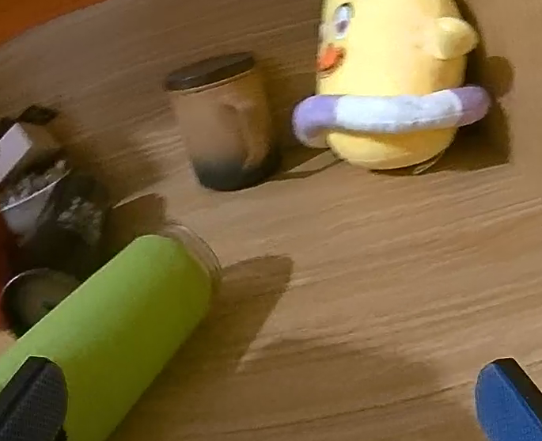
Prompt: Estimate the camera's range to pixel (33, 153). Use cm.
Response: 46.1 cm.

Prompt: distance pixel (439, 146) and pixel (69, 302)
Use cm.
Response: 29.6 cm.

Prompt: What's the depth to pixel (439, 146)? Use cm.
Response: 37.4 cm.

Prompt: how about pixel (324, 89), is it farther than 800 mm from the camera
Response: No.

